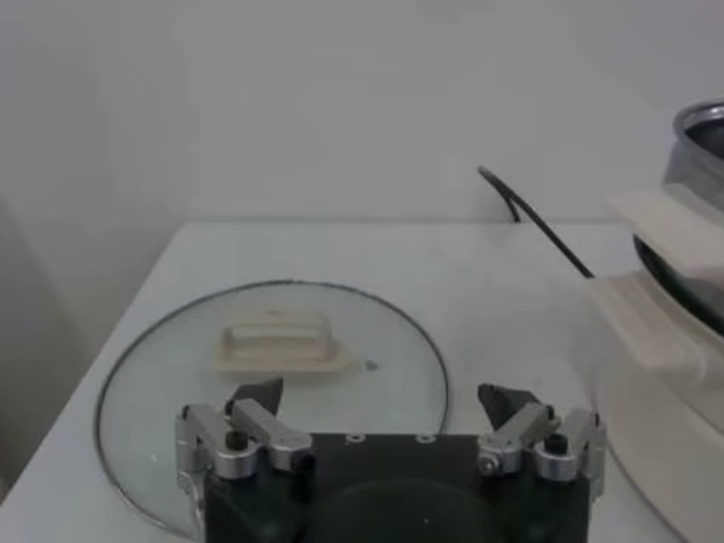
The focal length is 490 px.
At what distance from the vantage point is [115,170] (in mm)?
588

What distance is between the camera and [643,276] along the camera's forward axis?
29.5 centimetres

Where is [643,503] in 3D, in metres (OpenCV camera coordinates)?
(0.186, 0.153, 0.319)

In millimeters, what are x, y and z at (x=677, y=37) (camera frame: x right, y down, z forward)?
(351, -259, 539)

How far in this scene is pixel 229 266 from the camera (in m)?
0.542

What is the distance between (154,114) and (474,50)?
0.371 meters

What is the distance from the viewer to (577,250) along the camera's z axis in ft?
2.005

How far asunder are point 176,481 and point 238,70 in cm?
42.4

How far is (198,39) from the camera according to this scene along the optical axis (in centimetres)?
51.8

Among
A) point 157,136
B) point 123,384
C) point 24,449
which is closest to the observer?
point 123,384

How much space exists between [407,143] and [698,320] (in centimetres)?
40.6

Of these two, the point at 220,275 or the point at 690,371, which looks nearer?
the point at 690,371

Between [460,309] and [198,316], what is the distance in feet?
0.846

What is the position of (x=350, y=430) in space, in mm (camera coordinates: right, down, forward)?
(-9, 117, 358)

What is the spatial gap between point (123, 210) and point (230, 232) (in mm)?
144

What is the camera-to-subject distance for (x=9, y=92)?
53.3 cm

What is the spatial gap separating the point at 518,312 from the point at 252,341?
10.65 inches

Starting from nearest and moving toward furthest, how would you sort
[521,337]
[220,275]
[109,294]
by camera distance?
[521,337], [220,275], [109,294]

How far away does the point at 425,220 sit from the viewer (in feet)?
2.129

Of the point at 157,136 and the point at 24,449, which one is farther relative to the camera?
the point at 24,449

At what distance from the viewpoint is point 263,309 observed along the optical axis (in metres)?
0.469

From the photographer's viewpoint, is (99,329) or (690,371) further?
(99,329)

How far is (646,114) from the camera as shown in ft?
1.932
